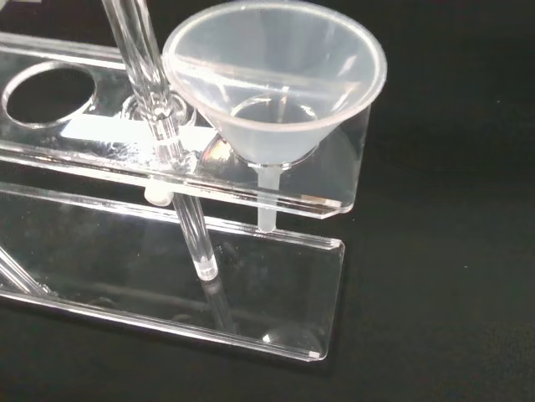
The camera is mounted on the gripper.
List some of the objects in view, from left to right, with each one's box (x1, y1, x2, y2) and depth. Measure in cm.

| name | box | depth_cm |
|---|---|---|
| clear glass tube | [0, 246, 50, 296] | 40.0 |
| clear glass tube | [103, 0, 217, 281] | 20.6 |
| translucent plastic funnel | [163, 1, 386, 165] | 24.0 |

